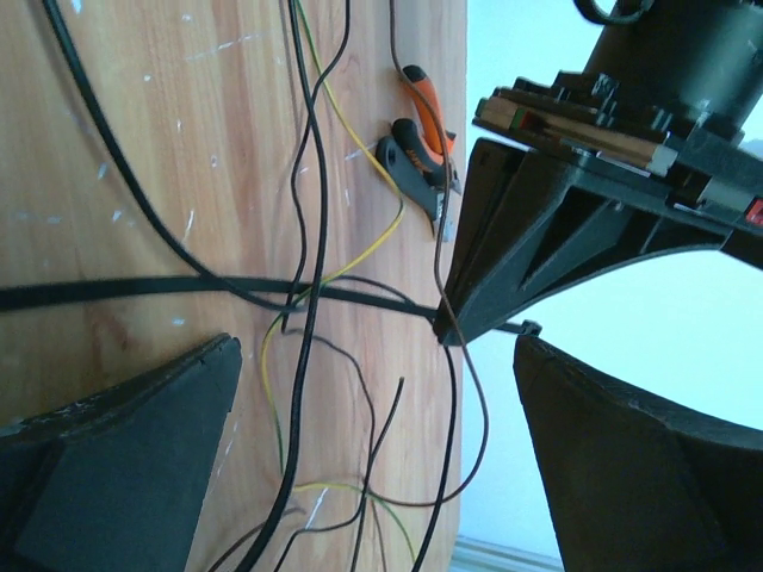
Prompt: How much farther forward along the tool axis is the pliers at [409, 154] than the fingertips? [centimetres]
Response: 18.5 cm ahead.

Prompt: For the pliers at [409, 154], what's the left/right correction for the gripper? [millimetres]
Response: Roughly 27 mm right.

